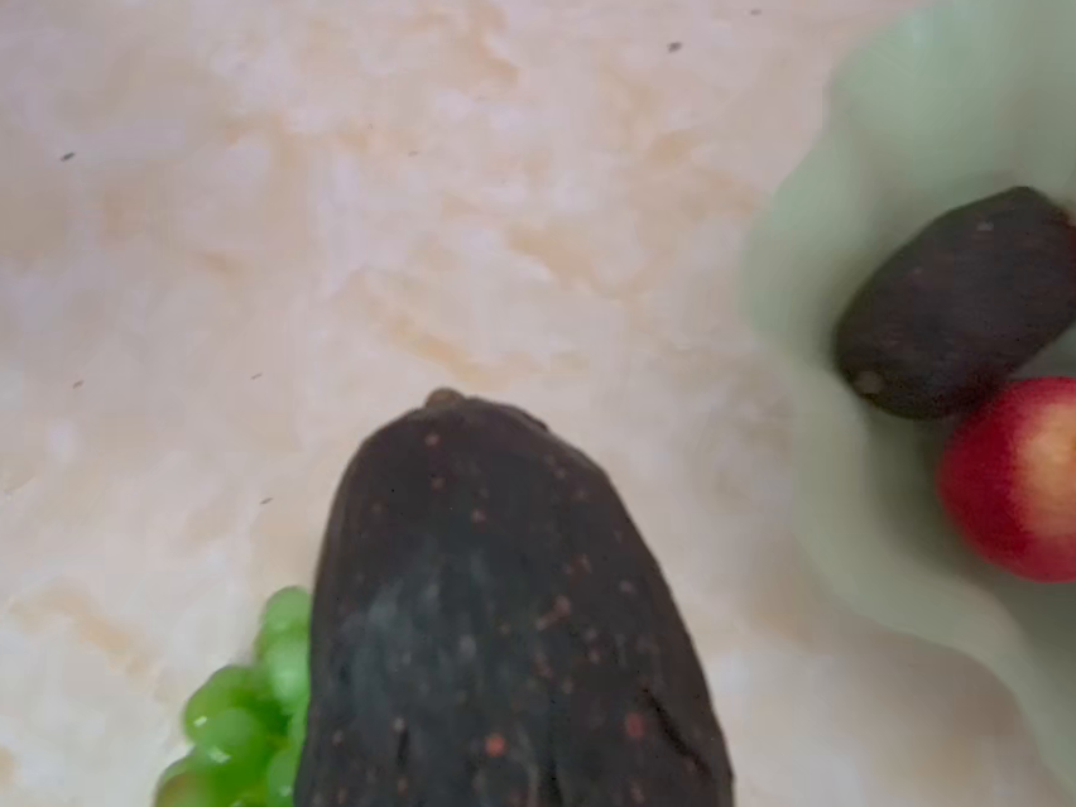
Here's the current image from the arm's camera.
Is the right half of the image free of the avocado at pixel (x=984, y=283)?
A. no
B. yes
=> A
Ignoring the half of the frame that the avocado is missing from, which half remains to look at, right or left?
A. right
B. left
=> A
